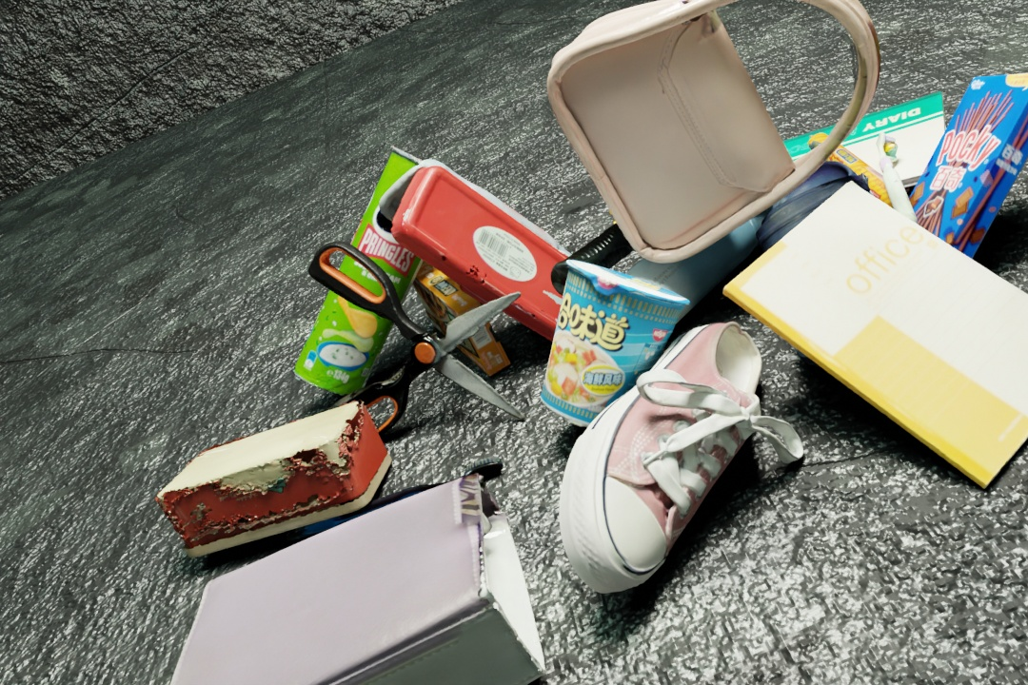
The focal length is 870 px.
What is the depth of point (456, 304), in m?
0.83
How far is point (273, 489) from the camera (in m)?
0.68
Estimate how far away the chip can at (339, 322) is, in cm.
83.2
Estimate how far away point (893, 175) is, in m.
0.72
